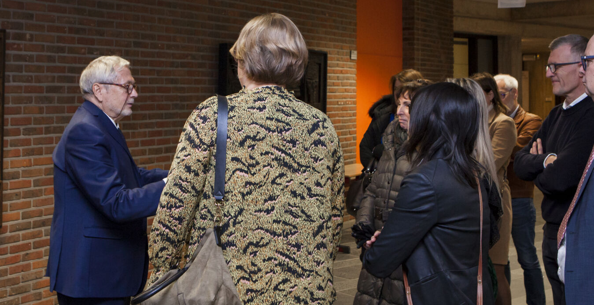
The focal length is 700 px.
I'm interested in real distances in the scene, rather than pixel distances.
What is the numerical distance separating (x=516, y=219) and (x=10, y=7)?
12.7 ft

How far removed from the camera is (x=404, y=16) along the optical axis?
11.3 meters

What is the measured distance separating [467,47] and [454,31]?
933 mm

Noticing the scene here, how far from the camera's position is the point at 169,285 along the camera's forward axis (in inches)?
76.2

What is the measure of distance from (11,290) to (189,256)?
3.68 meters

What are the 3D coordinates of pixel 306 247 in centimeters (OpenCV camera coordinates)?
(3, 28, 209)

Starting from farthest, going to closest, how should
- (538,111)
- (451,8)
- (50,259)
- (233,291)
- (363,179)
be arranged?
1. (538,111)
2. (451,8)
3. (363,179)
4. (50,259)
5. (233,291)

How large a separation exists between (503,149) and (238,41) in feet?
8.48

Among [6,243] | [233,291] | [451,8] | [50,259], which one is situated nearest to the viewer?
[233,291]

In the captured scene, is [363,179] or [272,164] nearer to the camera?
[272,164]

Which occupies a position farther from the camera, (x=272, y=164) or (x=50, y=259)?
(x=50, y=259)

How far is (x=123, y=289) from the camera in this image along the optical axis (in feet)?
9.77

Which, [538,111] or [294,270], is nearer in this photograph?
[294,270]

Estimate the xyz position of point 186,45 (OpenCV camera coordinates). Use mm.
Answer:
(-1052, -1023, 6648)

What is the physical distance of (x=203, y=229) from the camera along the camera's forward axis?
2039mm

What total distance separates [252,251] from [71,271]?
1205 mm

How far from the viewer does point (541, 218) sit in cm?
1138

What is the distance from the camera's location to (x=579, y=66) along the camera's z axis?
3.37 meters

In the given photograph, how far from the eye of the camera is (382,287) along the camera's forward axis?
3.29 metres

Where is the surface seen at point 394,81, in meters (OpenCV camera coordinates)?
(0.70, -0.52, 5.09)

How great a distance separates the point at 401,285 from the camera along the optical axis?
10.4ft

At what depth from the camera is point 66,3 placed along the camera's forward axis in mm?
5422

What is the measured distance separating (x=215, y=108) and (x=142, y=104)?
4309mm
